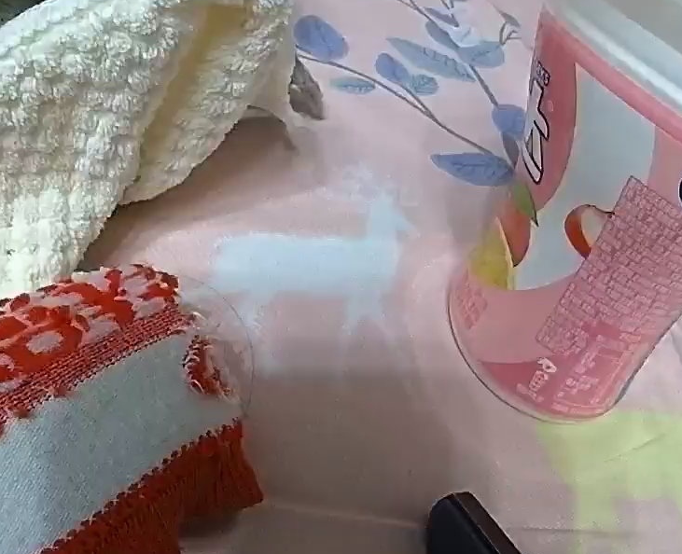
the pink plastic canister at 651,198 camera distance - 112 mm
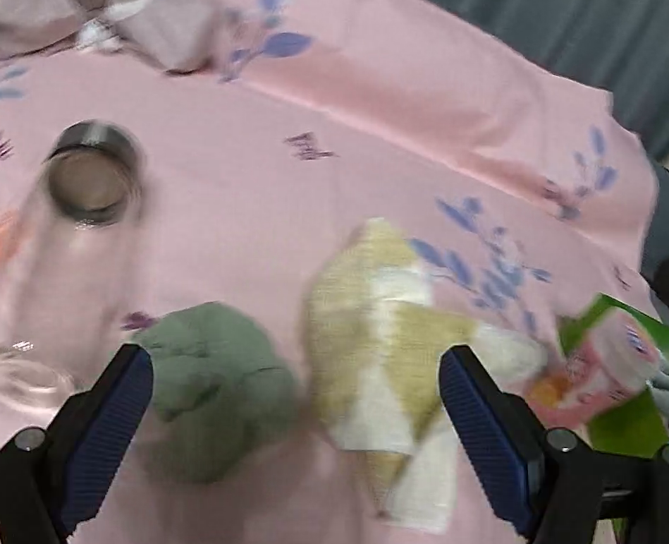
the spot at 118,121 camera distance - 326 mm
